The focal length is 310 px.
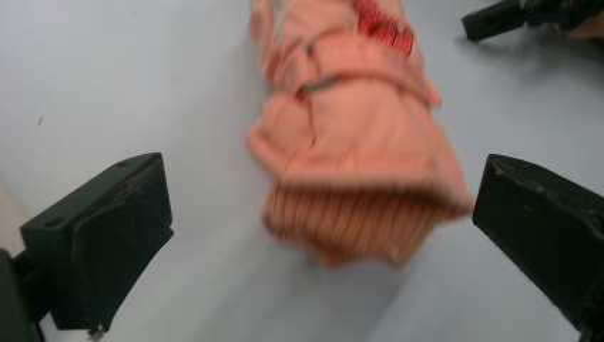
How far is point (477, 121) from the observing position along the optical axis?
0.236 meters

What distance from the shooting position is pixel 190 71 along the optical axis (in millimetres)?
231

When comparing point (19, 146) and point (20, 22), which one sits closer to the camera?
point (19, 146)

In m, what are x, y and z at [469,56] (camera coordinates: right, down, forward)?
(0.145, -0.100, 0.266)

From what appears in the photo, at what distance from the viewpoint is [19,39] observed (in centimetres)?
23.1

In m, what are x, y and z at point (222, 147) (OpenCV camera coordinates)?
(-0.053, -0.016, 0.206)

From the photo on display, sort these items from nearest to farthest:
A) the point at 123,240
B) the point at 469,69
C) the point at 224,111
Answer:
1. the point at 123,240
2. the point at 224,111
3. the point at 469,69

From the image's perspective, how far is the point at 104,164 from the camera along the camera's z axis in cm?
19.4

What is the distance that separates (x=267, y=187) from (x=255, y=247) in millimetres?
38

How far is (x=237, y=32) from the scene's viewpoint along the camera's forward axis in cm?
25.2

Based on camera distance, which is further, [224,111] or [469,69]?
[469,69]

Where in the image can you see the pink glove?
(356, 143)

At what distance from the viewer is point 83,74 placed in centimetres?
22.1

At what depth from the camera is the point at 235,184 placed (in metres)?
0.196

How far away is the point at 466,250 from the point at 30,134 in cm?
28.7

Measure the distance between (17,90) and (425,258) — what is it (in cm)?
29.3

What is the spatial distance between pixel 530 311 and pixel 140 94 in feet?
0.937

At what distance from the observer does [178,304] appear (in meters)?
0.165
